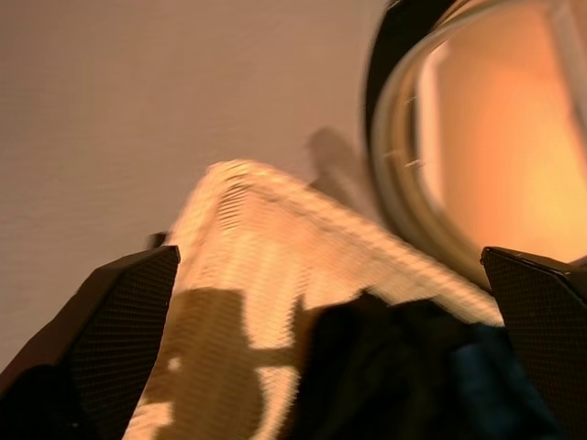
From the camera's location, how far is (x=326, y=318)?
30.0 cm

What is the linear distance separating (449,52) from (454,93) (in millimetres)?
36

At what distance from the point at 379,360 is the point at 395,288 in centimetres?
5.9

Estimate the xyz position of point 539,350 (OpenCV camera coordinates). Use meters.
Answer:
(0.059, 0.030, 0.083)

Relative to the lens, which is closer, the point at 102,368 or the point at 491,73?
the point at 102,368

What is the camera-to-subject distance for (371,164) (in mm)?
368

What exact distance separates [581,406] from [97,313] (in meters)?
0.099

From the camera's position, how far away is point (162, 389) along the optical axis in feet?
0.813

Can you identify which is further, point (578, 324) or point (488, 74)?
point (488, 74)

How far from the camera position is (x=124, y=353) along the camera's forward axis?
0.081m

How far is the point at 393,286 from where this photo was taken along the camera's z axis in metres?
0.296

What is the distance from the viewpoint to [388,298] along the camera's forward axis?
0.304 meters

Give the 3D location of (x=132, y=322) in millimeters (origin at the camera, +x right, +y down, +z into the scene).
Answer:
(-37, 24, 85)

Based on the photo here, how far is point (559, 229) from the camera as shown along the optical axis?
10.76 inches

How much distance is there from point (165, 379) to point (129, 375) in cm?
19.0

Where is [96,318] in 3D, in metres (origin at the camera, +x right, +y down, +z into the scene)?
(-0.039, 0.019, 0.071)

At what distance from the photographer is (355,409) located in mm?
261

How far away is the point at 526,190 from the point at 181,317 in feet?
0.937

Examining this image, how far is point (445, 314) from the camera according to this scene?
0.961 ft

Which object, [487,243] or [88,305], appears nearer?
[88,305]

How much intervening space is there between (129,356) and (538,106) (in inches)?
12.93
